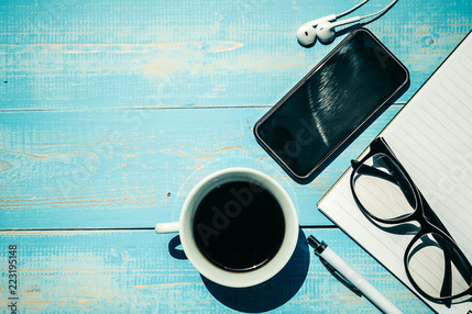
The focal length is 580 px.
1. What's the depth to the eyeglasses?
Close to 0.472 m.
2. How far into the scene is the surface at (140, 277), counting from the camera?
Looks like 0.480 m.
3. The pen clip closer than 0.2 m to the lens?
No
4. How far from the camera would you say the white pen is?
0.470 m or so.
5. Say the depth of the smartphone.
It's 0.472 m away.
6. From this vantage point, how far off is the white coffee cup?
Somewhere near 0.438 m.
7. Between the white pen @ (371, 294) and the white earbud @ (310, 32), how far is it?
Best guess: 0.222 m.
